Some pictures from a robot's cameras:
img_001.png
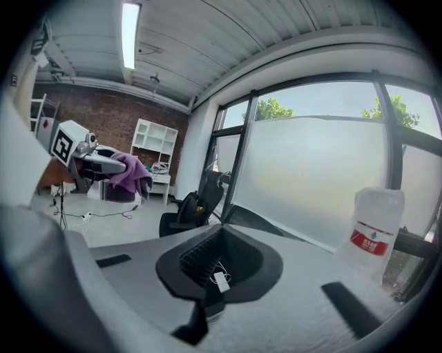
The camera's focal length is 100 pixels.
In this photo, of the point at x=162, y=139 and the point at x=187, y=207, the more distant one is the point at x=162, y=139.
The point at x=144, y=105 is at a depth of 2.08 metres.
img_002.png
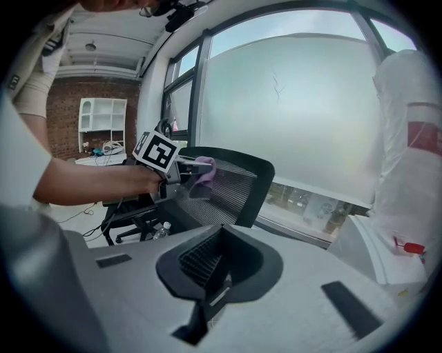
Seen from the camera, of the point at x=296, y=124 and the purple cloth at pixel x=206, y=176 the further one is the point at x=296, y=124.
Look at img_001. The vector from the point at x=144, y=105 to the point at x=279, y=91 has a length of 3.05 metres.
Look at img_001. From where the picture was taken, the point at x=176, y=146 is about 2.82 metres away.
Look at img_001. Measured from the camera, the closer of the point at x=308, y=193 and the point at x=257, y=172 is the point at x=308, y=193.
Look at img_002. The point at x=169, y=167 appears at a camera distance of 0.21 metres.
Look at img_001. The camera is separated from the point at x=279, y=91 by 1.18 metres.
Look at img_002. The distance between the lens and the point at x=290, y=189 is 0.69 metres.
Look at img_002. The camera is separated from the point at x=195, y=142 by 1.12 metres.
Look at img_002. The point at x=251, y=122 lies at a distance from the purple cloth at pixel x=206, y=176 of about 0.67 metres.
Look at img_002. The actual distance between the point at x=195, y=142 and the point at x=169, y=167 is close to 0.98 metres.
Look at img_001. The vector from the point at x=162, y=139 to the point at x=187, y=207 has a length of 2.14 metres.
